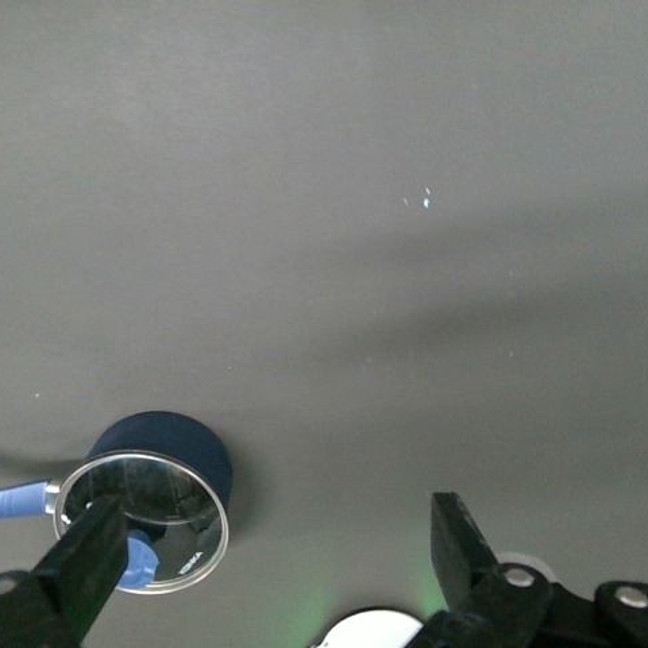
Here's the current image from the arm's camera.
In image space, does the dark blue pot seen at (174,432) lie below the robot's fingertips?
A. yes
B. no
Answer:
B. no
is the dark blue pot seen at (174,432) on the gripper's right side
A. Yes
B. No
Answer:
B. No
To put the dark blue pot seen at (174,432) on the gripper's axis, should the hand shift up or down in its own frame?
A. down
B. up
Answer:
A. down
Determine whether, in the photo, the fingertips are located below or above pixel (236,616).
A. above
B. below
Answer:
A. above
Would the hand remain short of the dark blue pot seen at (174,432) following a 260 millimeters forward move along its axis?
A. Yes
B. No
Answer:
A. Yes
